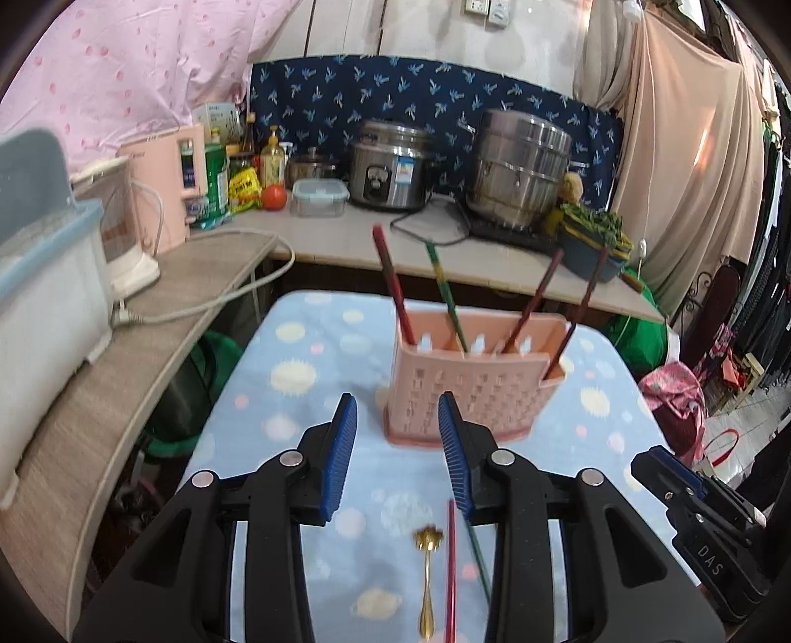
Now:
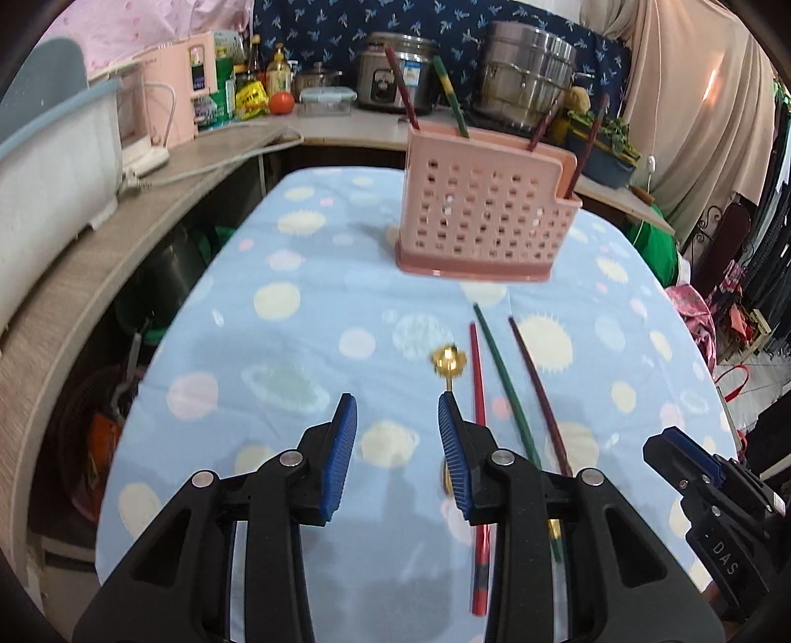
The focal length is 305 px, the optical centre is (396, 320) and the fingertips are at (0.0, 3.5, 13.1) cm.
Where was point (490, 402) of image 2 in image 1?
[461, 569]
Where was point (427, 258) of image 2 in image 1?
[413, 438]
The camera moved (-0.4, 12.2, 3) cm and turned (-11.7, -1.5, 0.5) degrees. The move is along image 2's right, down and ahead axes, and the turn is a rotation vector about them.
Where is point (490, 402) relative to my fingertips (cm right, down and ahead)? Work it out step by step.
In image 1: (461, 569)
Lens distortion: too large to triangulate
Estimated depth ~ 22.3 cm
Right of the camera ~ 7.3 cm
Down from the camera ~ 6.4 cm
From the fingertips = (right, down, depth) - fingertips = (7.3, 6.4, 22.3) - (0.0, 3.5, 13.1) = (7.3, 2.9, 9.2) cm
Between the fingers? no
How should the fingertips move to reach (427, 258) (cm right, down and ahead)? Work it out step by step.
In image 1: (413, 438)
Lens distortion: small
Corrected for the turn = (413, 438) rotated by (11.7, 1.5, -0.5) degrees = (421, 371)
Disparity in y = 371 - 258 = 113 px
Pixels from centre = 371 - 320 = 51 px
Depth = (focal length * move down - pixels from centre * move ahead) / disparity = (305 * 12.2 - 51 * 3) / 113 = (3721 - 153) / 113 = 3568 / 113 = 31.6 cm
Right of the camera = (x - centre x) * depth / focal length = (427 - 396) * 31.6 / 305 = 3.2 cm
Down from the camera = (y - centre y) * depth / focal length = (258 - 320) * 31.6 / 305 = -6.4 cm
From the fingertips = (right, down, depth) - fingertips = (3.2, -6.4, 31.6) - (0.0, 3.5, 13.1) = (3.2, -9.9, 18.5) cm
Between the fingers? no
